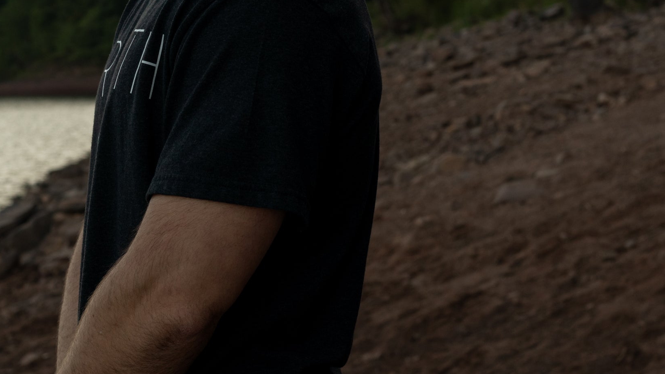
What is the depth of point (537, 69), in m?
10.133
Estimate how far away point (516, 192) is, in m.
6.066
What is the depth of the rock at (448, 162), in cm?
765.2
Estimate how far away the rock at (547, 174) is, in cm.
627.0
